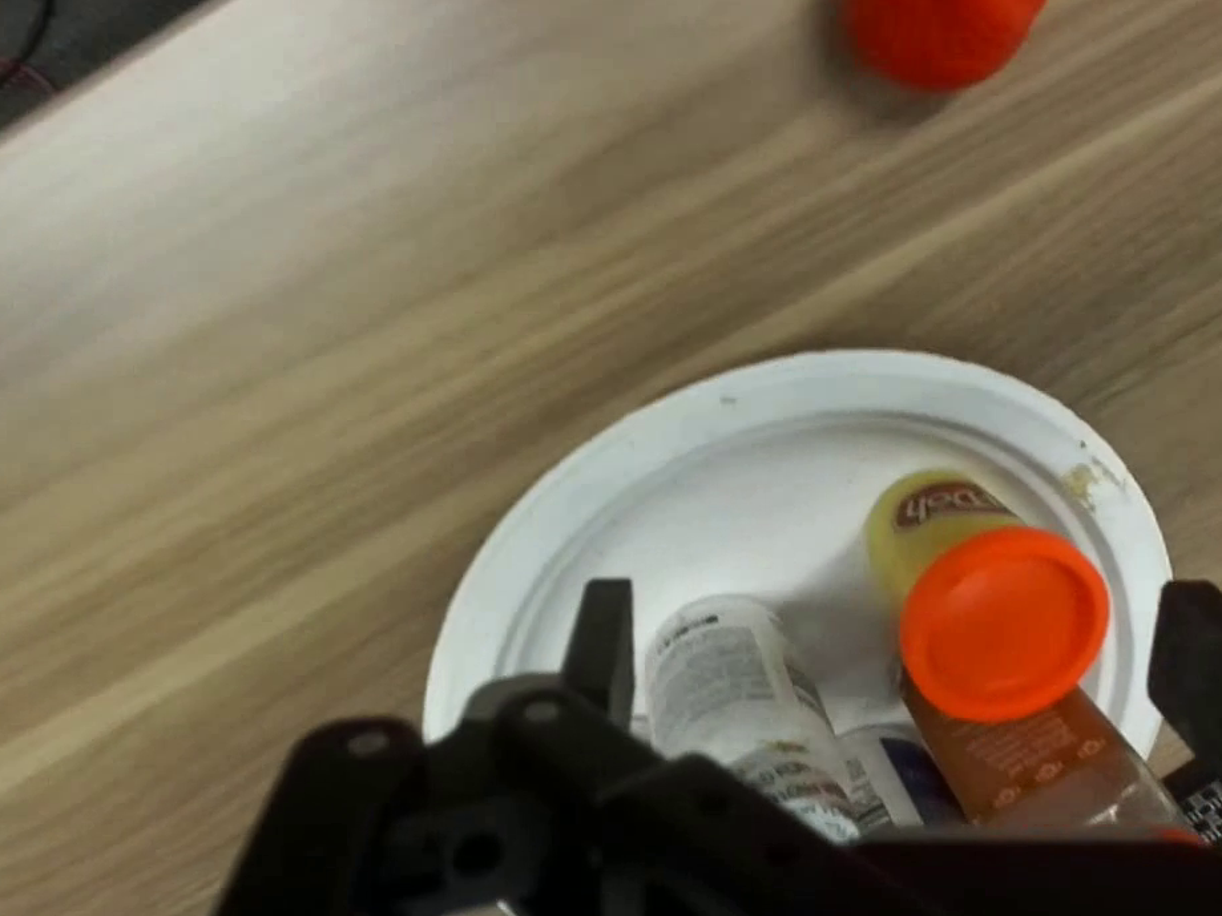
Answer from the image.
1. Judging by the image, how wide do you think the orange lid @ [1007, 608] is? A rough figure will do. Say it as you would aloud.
Fifty millimetres.
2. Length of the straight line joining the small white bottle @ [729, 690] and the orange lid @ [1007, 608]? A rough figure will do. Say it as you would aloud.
Seventy millimetres.
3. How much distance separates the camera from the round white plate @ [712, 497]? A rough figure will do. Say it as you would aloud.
Two hundred sixty-four millimetres.
